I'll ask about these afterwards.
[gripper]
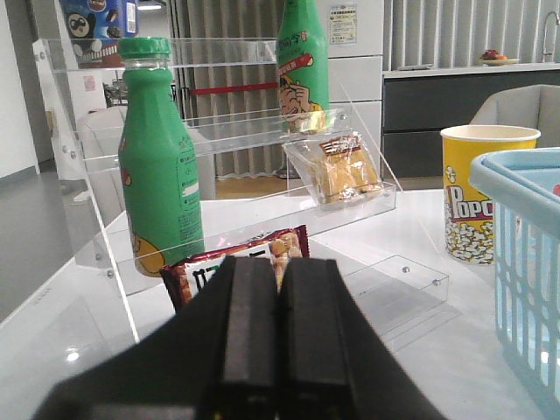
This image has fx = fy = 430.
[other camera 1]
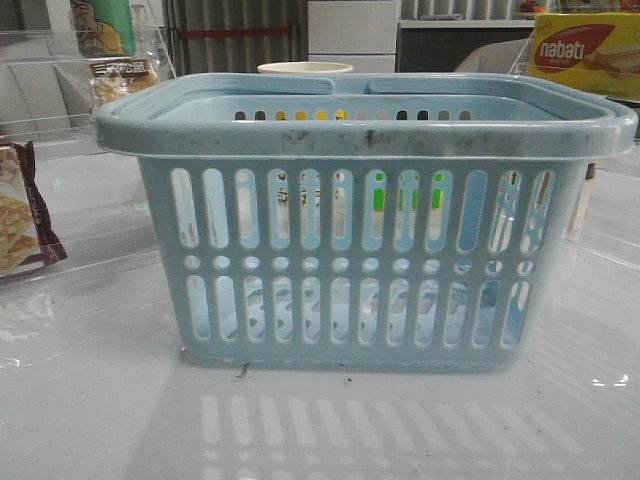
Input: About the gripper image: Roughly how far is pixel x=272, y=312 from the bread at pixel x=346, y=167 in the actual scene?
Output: About 43.0 cm apart.
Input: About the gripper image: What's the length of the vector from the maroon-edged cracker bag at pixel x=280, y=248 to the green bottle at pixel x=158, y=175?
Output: I get 12.6 cm.
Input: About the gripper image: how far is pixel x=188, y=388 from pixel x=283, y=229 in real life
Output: Roughly 35.0 cm in a straight line.
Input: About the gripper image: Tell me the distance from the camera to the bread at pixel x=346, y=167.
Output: It's roughly 51.3 cm from the lens.
